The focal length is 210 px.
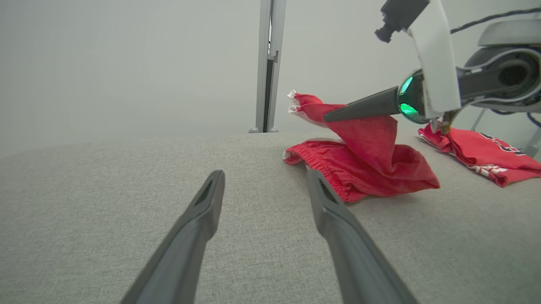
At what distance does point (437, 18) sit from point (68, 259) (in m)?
0.36

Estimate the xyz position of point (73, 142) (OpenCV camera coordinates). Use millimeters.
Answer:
(-641, -63, 659)

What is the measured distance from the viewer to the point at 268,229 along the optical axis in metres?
0.22

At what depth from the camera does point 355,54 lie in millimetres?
708

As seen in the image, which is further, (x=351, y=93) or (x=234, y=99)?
(x=351, y=93)

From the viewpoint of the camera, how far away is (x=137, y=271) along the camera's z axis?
17.7 centimetres

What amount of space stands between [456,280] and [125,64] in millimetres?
811

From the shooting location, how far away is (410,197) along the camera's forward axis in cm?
27.8

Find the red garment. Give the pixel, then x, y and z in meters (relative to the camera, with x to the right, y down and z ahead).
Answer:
[363,169], at (0.119, 0.009, 0.262)

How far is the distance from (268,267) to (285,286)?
2.2 cm

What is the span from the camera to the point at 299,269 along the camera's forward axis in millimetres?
188

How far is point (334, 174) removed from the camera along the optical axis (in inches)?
10.19

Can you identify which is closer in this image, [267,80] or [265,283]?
[265,283]

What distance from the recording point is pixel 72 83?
1.874ft

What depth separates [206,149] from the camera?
36.5cm

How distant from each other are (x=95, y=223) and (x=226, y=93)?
0.57 metres

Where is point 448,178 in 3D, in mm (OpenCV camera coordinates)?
(292, 28, 328)
